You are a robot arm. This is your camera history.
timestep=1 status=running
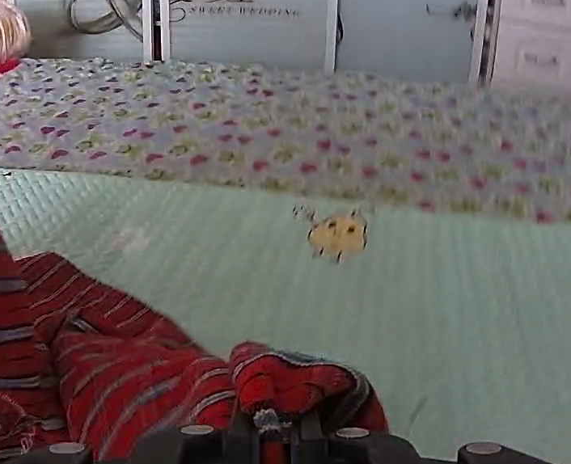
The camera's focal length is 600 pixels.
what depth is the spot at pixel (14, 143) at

The depth is 1.02 m.

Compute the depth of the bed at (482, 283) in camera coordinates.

Estimated at 0.64 m.

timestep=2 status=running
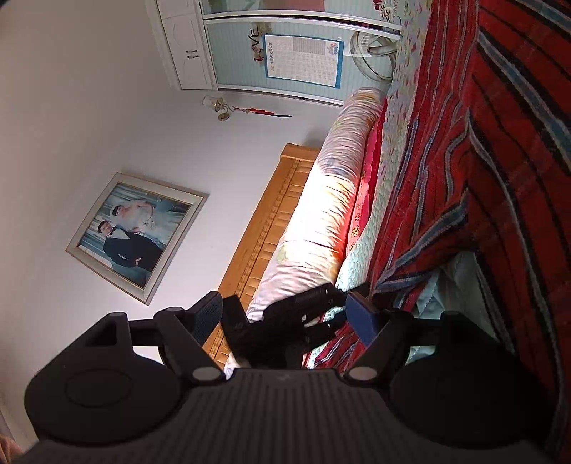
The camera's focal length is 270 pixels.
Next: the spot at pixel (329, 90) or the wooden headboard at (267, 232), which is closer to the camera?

The wooden headboard at (267, 232), I think.

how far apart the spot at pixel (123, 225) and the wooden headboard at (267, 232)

About 0.98 m apart.

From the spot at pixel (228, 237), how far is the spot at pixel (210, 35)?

Best guess: 1.62 m.

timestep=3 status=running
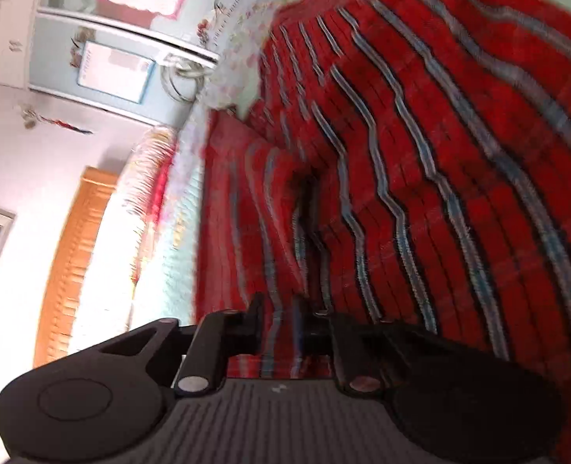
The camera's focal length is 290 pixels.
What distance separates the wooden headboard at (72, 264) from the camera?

1.16 m from the camera.

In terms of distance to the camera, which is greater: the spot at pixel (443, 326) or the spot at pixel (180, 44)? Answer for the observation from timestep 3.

The spot at pixel (180, 44) is more distant.

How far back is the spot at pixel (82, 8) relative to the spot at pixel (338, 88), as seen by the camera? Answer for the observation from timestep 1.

The spot at pixel (82, 8) is 0.97 m farther back.

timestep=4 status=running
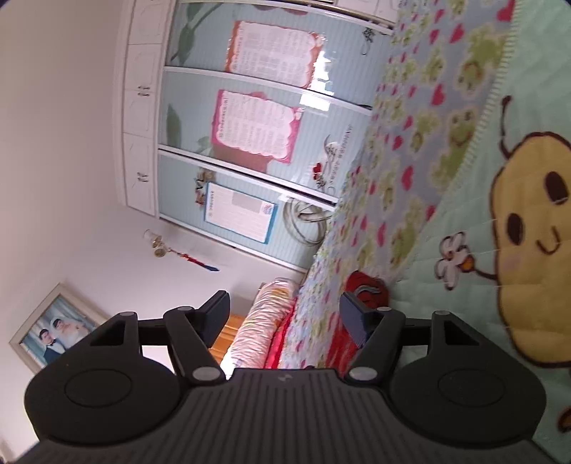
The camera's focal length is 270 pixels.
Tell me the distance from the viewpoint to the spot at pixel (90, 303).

About 1.57 m from the camera.

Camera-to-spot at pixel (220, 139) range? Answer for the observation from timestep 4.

Around 1.82 m.

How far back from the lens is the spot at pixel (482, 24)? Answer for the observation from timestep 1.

Its depth is about 2.03 m.

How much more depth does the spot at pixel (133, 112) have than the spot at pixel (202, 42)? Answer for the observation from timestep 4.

Close to 0.39 m.

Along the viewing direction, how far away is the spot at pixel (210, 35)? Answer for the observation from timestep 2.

Roughly 1.62 m.

